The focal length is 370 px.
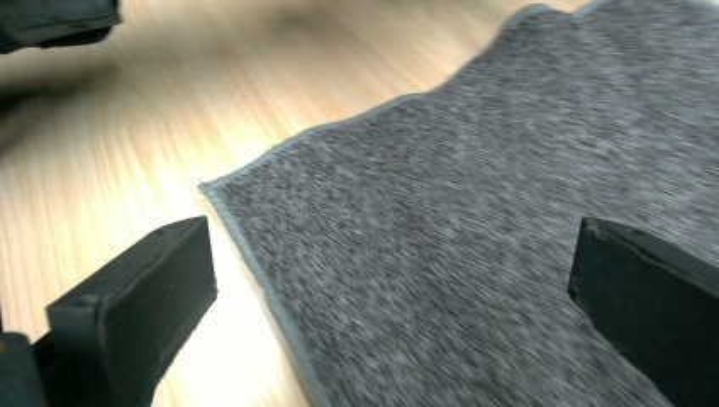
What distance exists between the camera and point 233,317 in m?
0.137

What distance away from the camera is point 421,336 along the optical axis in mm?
128

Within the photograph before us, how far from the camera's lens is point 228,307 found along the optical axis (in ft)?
0.454

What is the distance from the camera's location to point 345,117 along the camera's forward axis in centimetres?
17.9

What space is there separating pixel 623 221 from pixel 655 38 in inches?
4.59

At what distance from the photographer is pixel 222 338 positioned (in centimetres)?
13.3

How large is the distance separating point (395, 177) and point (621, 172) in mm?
96

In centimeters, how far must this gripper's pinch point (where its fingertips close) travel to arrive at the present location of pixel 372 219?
4.0

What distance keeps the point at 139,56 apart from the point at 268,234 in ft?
0.478

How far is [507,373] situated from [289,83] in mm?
164

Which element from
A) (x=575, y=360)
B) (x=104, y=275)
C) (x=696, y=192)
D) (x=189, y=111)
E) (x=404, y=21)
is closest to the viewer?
(x=104, y=275)

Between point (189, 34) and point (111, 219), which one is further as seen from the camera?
point (189, 34)

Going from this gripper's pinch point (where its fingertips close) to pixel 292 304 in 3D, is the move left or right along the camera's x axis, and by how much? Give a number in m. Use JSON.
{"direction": "left", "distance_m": 0.033}

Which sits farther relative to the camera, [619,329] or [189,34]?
[189,34]

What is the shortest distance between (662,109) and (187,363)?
0.751ft

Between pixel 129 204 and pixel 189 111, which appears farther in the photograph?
pixel 189 111

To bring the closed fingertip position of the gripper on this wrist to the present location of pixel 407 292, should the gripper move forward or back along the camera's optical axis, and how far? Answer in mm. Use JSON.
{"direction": "forward", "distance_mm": 25}

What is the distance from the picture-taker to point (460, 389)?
0.394ft

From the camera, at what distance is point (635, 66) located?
183mm

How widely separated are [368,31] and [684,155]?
0.536 feet

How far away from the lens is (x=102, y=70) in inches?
8.17

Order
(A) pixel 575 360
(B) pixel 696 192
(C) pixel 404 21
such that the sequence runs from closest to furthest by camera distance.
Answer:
1. (A) pixel 575 360
2. (B) pixel 696 192
3. (C) pixel 404 21

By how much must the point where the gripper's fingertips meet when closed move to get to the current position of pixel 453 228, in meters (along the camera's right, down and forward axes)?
(0.029, 0.001, 0.035)

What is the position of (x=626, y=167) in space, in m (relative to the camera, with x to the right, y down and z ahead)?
(0.115, -0.016, 0.156)

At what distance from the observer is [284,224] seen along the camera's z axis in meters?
0.153

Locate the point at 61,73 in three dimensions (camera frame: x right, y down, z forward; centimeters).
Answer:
(-16.9, -7.5, 20.8)

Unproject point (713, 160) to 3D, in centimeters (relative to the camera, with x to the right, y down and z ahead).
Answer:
(15.0, -1.9, 15.5)
